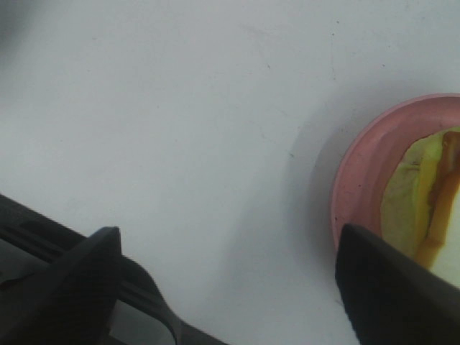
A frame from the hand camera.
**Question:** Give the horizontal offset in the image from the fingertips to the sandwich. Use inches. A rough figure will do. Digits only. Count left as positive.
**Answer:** -6

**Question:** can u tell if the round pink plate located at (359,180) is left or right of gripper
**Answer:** right

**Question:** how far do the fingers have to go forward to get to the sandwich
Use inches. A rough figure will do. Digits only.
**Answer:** 6

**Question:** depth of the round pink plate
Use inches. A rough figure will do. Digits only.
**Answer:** 12

